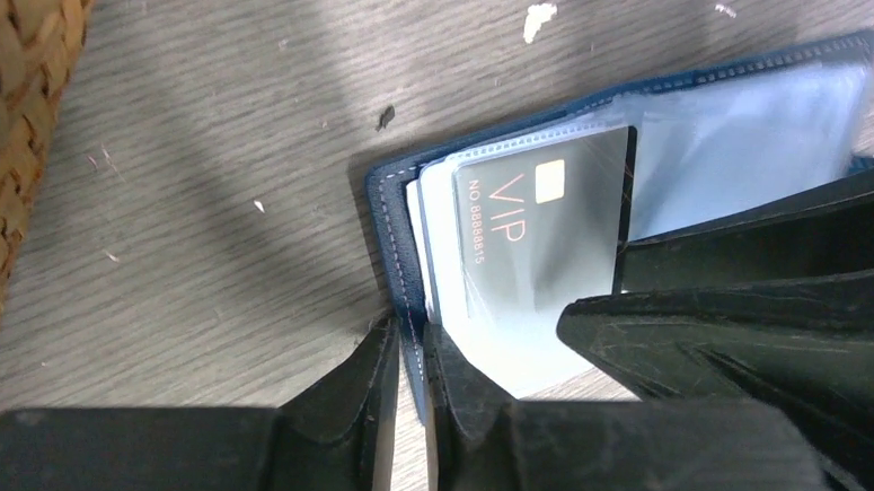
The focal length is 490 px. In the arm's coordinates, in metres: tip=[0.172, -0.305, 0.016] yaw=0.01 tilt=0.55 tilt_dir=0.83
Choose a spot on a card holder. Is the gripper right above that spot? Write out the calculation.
Card holder: at (849, 47)
Where the gripper would land: (405, 332)
Error right in the image ~ 0.146 m
Error up in the image ~ 0.078 m
Image right, in the arm's axes = (cos(yaw), sin(yaw)) = (cos(0.01), sin(0.01)) = (1.000, 0.010)
Image up, in the arm's axes = (-sin(yaw), cos(yaw)) = (-0.010, 1.000)
Move = error right * image right + error up * image up = 0.146 * (1.000, 0.010) + 0.078 * (-0.010, 1.000) = (0.145, 0.079) m
New position = tip + move = (0.172, -0.305) + (0.145, 0.079) = (0.317, -0.226) m
Distance to move = sqrt(0.145**2 + 0.079**2) = 0.165 m
Lined up (within 0.02 m)? 0.165 >= 0.02, so no
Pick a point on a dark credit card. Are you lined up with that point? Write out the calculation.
Dark credit card: at (544, 198)
Where the gripper would land: (405, 332)
Error right in the image ~ 0.037 m
Error up in the image ~ 0.042 m
Image right, in the arm's axes = (cos(yaw), sin(yaw)) = (cos(0.01), sin(0.01)) = (1.000, 0.010)
Image up, in the arm's axes = (-sin(yaw), cos(yaw)) = (-0.010, 1.000)
Move = error right * image right + error up * image up = 0.037 * (1.000, 0.010) + 0.042 * (-0.010, 1.000) = (0.037, 0.042) m
New position = tip + move = (0.172, -0.305) + (0.037, 0.042) = (0.209, -0.263) m
Distance to move = sqrt(0.037**2 + 0.042**2) = 0.056 m
Lined up (within 0.02 m)? 0.056 >= 0.02, so no
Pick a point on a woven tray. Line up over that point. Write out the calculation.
Woven tray: at (9, 40)
Where the gripper would land: (405, 332)
Error right in the image ~ -0.063 m
Error up in the image ~ 0.084 m
Image right, in the arm's axes = (cos(yaw), sin(yaw)) = (cos(0.01), sin(0.01)) = (1.000, 0.010)
Image up, in the arm's axes = (-sin(yaw), cos(yaw)) = (-0.010, 1.000)
Move = error right * image right + error up * image up = -0.063 * (1.000, 0.010) + 0.084 * (-0.010, 1.000) = (-0.064, 0.083) m
New position = tip + move = (0.172, -0.305) + (-0.064, 0.083) = (0.108, -0.222) m
Distance to move = sqrt((-0.064)**2 + 0.083**2) = 0.105 m
Lined up to begin with (within 0.02 m)? 0.105 >= 0.02, so no
